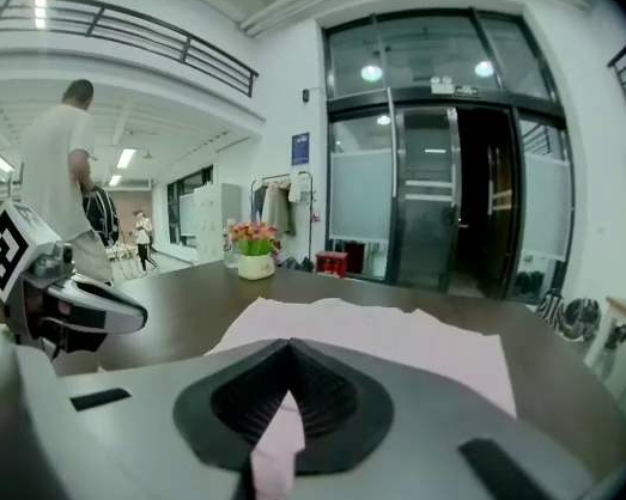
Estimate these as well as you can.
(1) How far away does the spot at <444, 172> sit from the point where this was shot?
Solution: It's about 1.91 metres away.
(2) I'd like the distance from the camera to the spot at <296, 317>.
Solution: Roughly 0.35 metres.
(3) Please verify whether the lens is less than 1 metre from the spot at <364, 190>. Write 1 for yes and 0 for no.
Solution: 0
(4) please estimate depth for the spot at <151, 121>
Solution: 1.84 metres or so.
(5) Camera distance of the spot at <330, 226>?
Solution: 2.77 metres.
